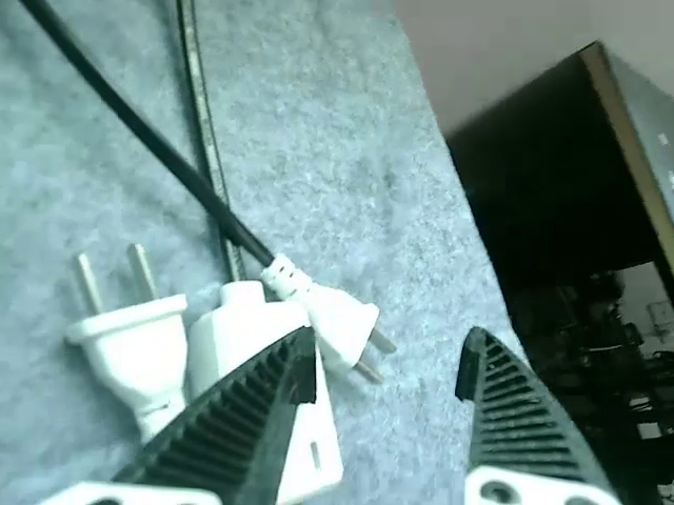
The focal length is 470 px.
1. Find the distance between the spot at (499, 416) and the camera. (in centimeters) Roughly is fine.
Its depth is about 9 cm.
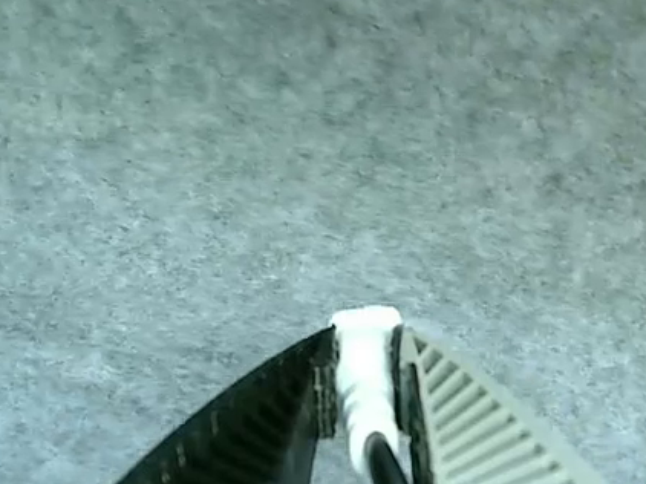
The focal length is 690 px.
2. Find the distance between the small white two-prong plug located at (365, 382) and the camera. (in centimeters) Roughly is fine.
Its depth is about 13 cm.
